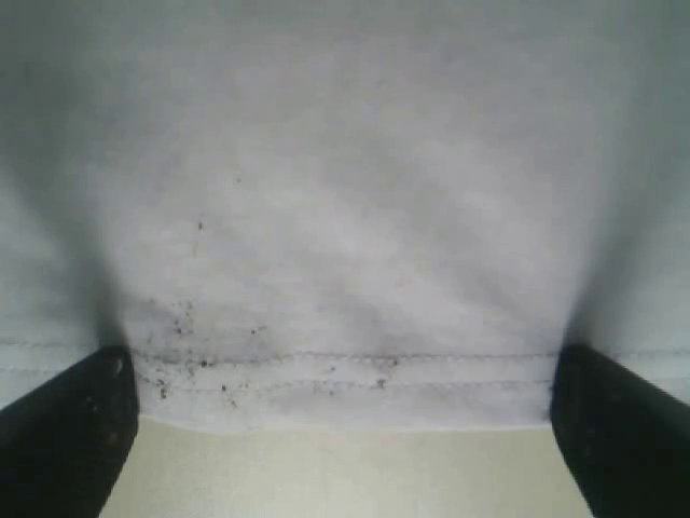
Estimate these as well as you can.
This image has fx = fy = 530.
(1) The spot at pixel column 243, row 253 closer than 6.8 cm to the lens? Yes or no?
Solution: No
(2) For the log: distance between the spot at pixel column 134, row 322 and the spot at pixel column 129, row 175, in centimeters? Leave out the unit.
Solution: 3
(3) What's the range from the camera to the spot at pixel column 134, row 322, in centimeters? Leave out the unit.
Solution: 11
